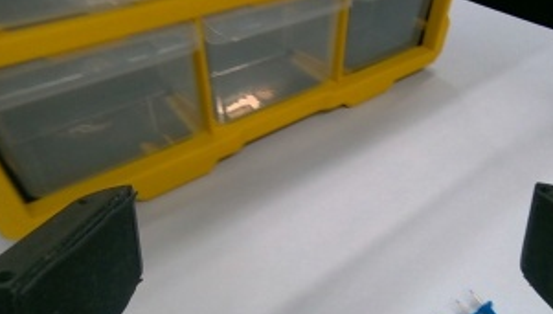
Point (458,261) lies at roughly 23.0 centimeters from the camera.
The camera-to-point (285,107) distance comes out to 31.2 centimeters.
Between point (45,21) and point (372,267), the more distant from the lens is point (372,267).
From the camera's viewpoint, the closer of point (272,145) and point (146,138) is point (146,138).
